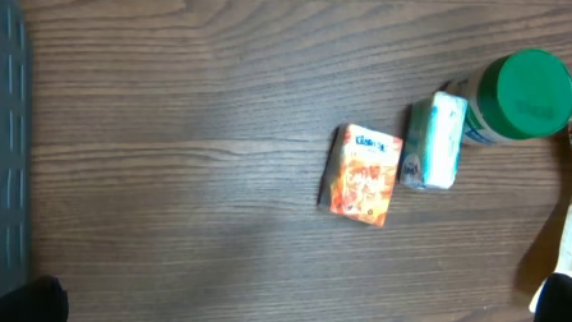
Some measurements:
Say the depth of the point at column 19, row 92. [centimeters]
28.5 centimeters
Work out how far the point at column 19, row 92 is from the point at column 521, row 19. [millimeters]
438 millimeters
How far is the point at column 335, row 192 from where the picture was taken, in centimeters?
33.2 centimeters
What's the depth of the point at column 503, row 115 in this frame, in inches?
11.7 inches
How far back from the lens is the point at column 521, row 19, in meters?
0.398 meters
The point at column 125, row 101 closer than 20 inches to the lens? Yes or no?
Yes
